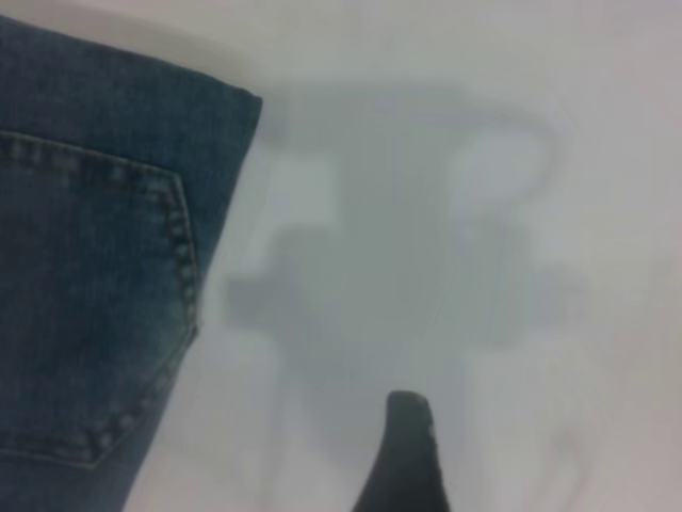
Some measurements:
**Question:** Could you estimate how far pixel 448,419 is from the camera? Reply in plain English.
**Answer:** 29.7 cm from the camera.

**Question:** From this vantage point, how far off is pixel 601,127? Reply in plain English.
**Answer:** Roughly 28.7 cm from the viewpoint.

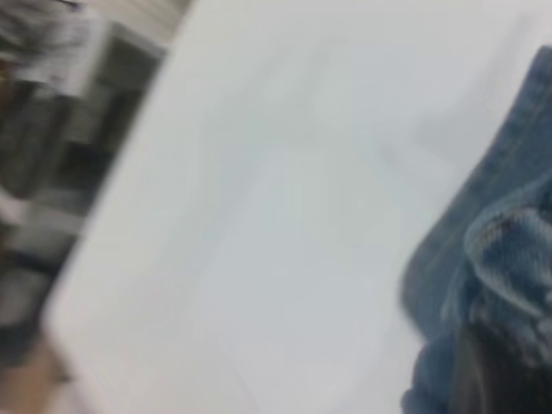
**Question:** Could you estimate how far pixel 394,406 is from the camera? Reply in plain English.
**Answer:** 40.6 cm from the camera.

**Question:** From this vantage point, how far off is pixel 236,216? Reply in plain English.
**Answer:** Roughly 64.8 cm from the viewpoint.

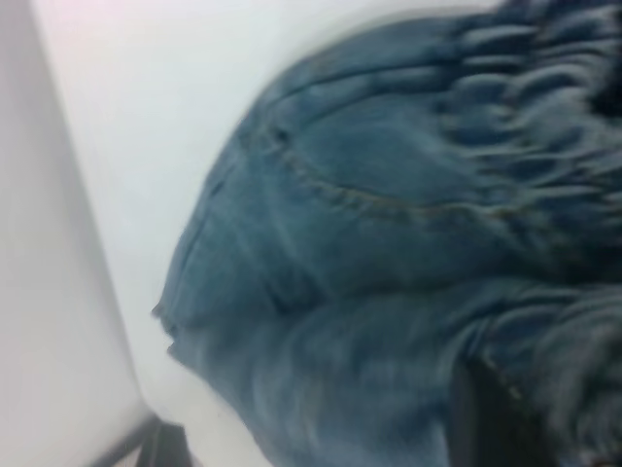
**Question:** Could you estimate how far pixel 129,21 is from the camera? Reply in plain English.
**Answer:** 34.0 cm from the camera.

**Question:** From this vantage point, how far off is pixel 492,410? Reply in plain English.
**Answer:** Roughly 10.0 cm from the viewpoint.

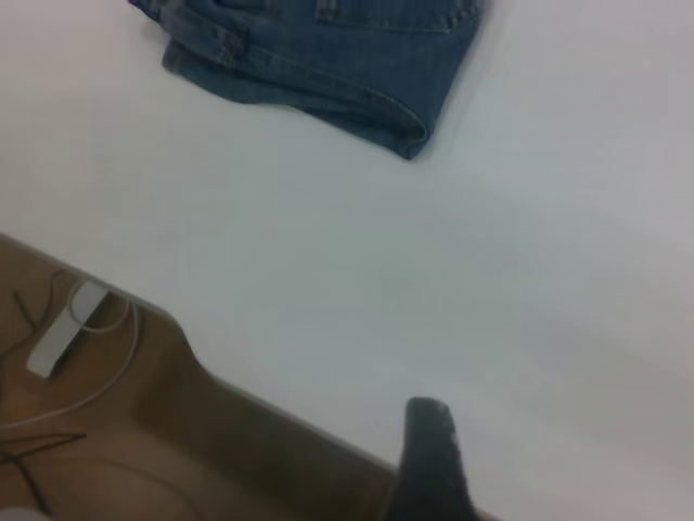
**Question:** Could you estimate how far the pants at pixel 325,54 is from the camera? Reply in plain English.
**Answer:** 53.4 cm from the camera.

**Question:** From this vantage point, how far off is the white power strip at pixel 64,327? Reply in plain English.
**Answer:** Roughly 145.8 cm from the viewpoint.

